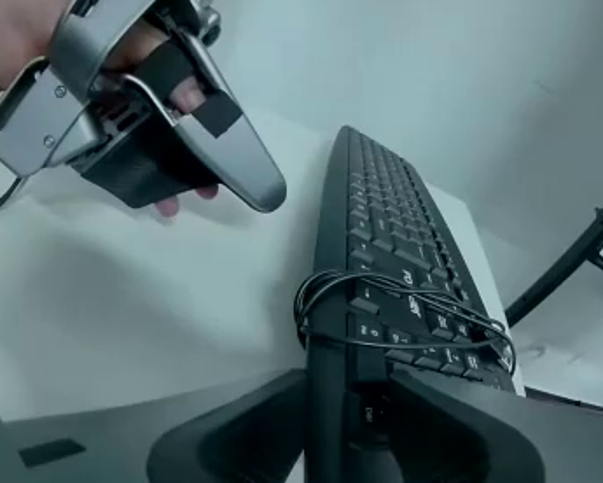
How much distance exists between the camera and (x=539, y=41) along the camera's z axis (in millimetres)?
329

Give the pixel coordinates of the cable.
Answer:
[394, 345]

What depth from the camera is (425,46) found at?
438mm

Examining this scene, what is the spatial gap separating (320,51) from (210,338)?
618mm

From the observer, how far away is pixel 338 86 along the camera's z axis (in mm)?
555

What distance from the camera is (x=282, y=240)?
0.223 metres

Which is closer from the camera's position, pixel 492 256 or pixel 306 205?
pixel 306 205

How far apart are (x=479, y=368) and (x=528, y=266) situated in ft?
2.395

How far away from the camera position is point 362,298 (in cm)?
13.5

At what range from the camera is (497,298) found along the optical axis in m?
0.232

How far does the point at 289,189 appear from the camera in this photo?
0.933ft

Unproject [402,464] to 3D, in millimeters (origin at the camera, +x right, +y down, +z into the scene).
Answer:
(37, 93, 85)

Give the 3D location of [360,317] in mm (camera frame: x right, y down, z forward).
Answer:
(29, 39, 129)

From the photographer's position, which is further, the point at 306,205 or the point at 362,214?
the point at 306,205

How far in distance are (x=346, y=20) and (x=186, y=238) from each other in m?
0.574

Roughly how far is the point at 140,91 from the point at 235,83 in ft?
2.088

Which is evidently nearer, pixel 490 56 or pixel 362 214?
pixel 362 214

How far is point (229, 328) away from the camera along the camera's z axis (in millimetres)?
155
